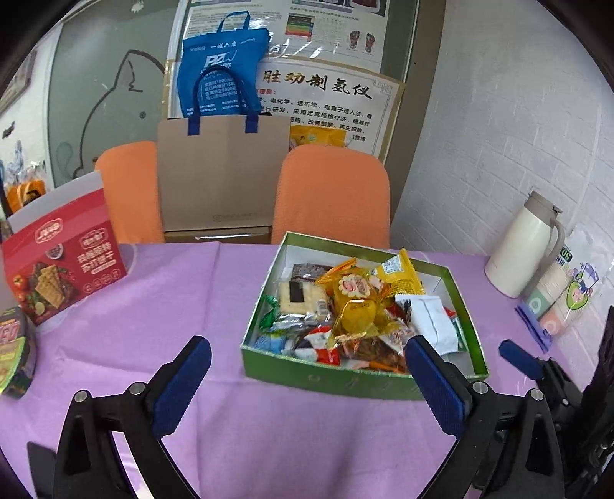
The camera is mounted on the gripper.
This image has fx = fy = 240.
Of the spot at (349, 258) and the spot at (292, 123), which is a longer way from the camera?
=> the spot at (292, 123)
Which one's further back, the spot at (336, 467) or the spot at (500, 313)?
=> the spot at (500, 313)
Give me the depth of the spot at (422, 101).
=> about 75.0 cm
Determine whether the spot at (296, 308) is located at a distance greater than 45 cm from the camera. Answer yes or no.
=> no
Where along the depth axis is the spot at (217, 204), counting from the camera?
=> about 70.7 cm
